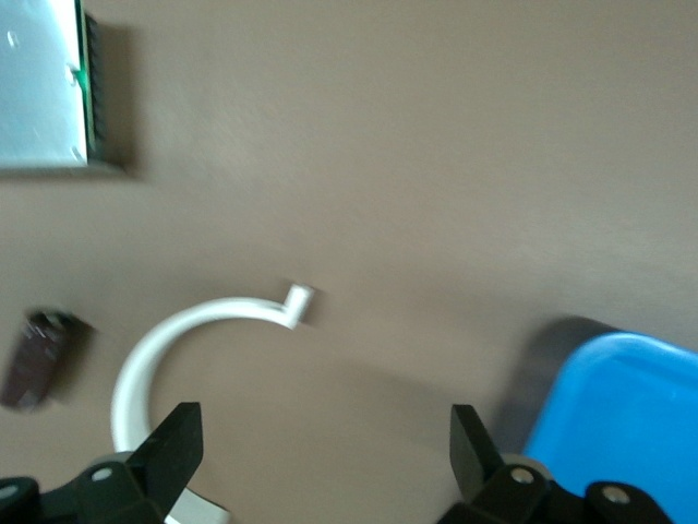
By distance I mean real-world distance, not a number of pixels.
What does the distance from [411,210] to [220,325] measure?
149 mm

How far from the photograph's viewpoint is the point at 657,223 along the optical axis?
26.5 cm

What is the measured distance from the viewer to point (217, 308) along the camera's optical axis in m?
0.260

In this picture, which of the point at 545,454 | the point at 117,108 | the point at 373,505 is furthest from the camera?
the point at 373,505

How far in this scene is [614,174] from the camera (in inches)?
10.36

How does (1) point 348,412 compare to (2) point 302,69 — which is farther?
(1) point 348,412

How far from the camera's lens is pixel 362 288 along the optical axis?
0.279 metres

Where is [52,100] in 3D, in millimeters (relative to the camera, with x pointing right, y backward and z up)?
(-170, -238, 94)

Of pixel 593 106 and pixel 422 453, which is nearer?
pixel 593 106

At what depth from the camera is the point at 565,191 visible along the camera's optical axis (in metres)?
0.266

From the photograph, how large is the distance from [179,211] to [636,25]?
0.307 metres

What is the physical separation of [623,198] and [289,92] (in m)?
0.221

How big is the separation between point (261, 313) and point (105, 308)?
0.119m

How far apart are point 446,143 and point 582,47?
0.327 feet

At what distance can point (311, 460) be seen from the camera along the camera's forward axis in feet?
0.960

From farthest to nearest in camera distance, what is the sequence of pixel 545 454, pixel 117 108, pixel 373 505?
pixel 373 505
pixel 117 108
pixel 545 454

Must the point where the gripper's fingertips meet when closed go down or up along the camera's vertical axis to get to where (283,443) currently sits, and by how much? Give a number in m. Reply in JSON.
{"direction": "down", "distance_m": 0.061}

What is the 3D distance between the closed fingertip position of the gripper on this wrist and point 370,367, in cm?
12.2

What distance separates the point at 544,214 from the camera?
0.268 meters

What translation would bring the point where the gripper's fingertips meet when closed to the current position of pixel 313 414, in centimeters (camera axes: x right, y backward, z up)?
(-1.6, -12.5, -3.9)

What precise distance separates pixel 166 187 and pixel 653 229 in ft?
1.035

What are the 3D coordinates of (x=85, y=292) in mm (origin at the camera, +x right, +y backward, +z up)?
(-184, -289, -17)

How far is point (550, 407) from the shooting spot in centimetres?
24.8

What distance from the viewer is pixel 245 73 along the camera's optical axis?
10.55 inches

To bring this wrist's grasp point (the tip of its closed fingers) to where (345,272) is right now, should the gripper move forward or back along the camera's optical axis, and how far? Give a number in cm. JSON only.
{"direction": "forward", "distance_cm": 11.4}

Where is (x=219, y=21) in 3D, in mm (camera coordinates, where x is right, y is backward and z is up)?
(-84, -265, 155)

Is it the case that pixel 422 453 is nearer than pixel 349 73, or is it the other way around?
pixel 349 73
